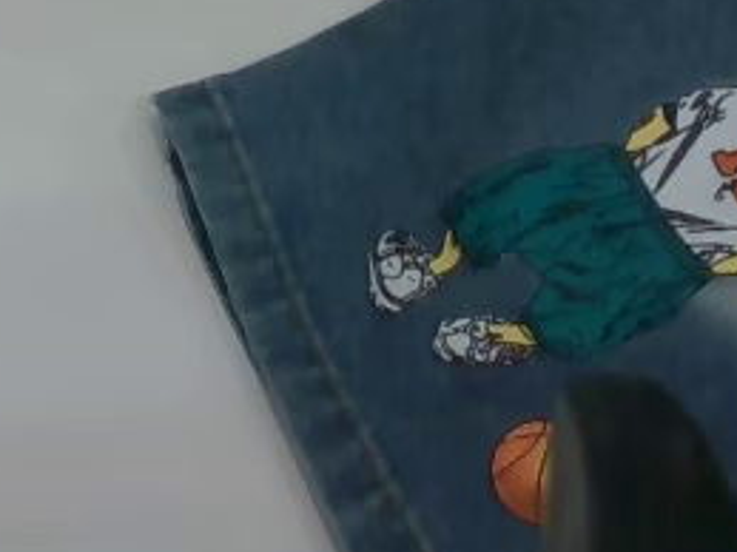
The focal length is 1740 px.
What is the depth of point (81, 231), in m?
0.500
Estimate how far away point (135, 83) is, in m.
0.532
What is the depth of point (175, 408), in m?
0.469
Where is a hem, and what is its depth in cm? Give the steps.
Pixel: (388, 550)
Opposite edges: (280, 418), (342, 388)
Size in pixels = sqrt((342 - 280)**2 + (418 - 388)**2) = 69 px
Real size ~ 1.9 cm
Depth = focal length * real size / size in pixels = 1740 * 1.9 / 69 = 47.9 cm
